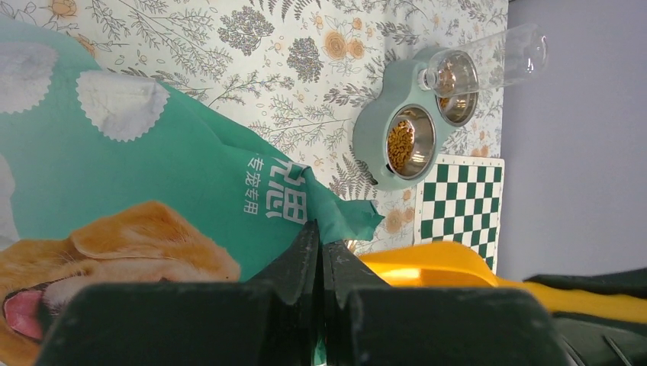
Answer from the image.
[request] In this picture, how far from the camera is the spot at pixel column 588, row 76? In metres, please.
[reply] 0.674 m, roughly.
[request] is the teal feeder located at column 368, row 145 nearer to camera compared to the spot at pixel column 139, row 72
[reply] No.
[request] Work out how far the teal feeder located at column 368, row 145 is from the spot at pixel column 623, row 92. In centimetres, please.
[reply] Approximately 54.4 cm.
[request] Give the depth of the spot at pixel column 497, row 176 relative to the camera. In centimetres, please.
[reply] Maybe 79.7 cm.
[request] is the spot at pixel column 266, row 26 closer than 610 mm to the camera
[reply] Yes.
